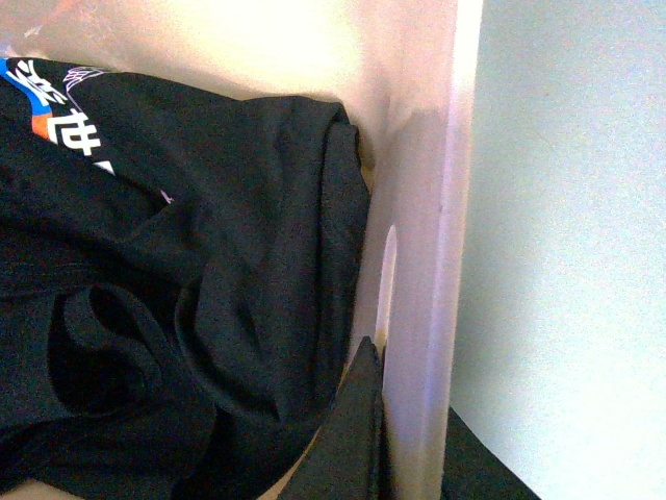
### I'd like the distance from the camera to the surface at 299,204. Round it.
0.19m

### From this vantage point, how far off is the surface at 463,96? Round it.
0.06m

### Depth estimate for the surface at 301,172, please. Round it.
0.19m

